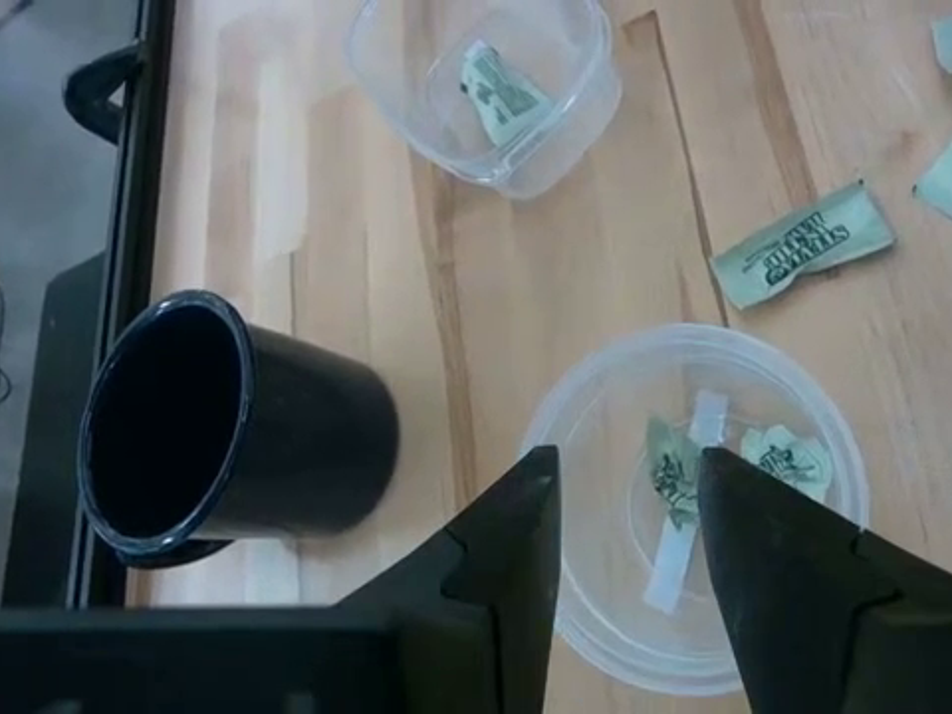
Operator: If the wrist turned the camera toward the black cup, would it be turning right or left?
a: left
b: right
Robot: a: left
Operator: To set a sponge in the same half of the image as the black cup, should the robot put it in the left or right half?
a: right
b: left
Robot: b: left
